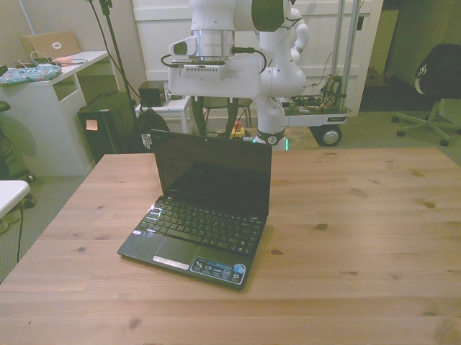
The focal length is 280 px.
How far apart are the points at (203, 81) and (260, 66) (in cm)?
12.0
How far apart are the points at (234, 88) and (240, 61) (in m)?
0.053
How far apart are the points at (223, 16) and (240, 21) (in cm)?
7.7
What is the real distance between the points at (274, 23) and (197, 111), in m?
0.236
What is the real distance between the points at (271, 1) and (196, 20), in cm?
14.8
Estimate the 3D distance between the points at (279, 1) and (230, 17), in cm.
10.2
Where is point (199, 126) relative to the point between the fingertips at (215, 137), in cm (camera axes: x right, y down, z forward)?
-3.7, -2.3, -1.1
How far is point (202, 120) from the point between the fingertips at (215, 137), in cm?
5.0
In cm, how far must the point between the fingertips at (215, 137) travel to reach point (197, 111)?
7.2
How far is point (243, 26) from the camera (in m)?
0.589
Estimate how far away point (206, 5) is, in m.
0.500
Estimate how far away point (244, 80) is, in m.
0.558
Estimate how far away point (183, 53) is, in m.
0.555
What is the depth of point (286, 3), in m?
0.552
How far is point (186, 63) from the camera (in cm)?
57.1
